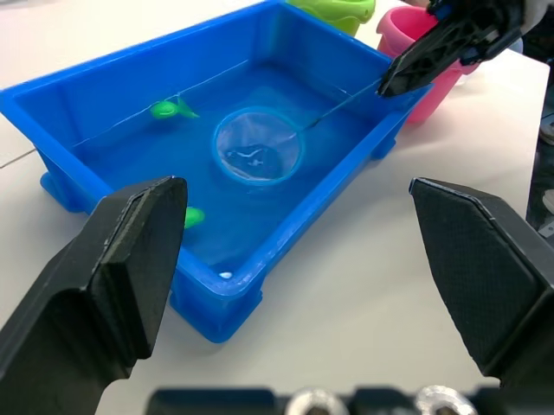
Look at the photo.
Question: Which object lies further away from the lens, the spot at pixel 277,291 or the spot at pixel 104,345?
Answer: My answer is the spot at pixel 277,291.

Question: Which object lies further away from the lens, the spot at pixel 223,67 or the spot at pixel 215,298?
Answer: My answer is the spot at pixel 223,67.

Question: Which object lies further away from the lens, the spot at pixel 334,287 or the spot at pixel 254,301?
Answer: My answer is the spot at pixel 334,287.

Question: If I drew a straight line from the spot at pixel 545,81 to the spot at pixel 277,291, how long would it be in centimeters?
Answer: Just about 63.7 centimetres.

